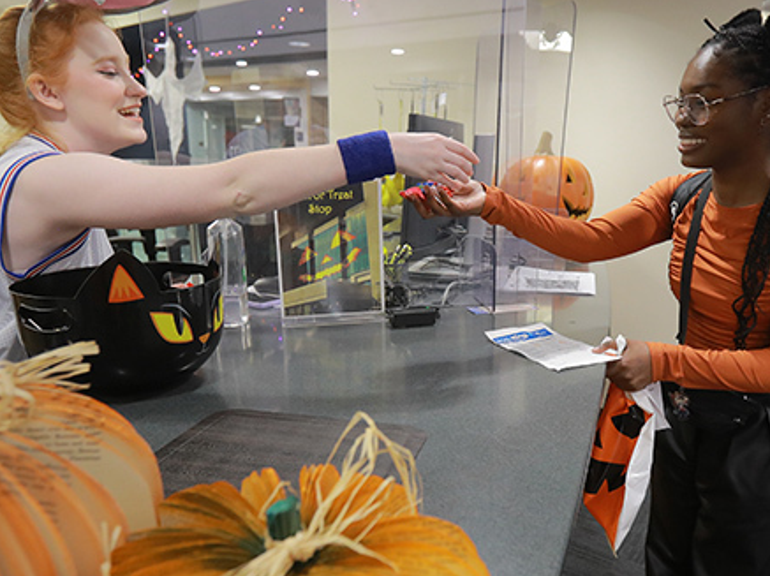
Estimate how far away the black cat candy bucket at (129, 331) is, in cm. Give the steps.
Edge pixels: (16, 319), (224, 320)
Real size: about 30.6 cm
Size in pixels = sqrt((224 - 16)^2 + (320 - 319)^2) = 208 px
Focal length: about 550 px
Depth = focal length * real size / size in pixels = 550 * 30.6 / 208 = 80.9 cm
